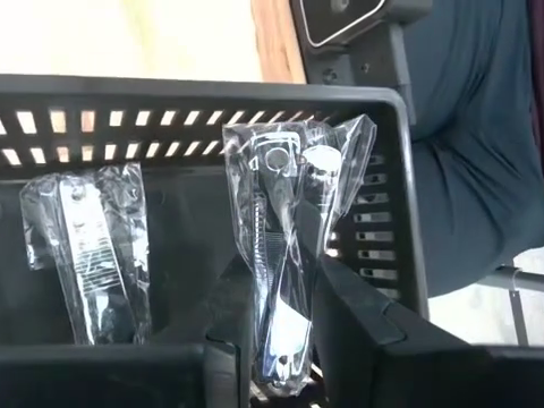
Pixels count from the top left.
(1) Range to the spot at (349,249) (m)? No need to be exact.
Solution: About 0.14 meters
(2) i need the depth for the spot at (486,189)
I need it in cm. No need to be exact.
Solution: About 49 centimeters
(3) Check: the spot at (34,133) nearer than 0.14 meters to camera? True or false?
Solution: True
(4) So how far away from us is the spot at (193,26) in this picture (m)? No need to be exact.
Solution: About 0.15 meters
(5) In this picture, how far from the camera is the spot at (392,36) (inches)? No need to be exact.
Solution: About 6 inches
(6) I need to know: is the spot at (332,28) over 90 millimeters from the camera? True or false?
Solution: True
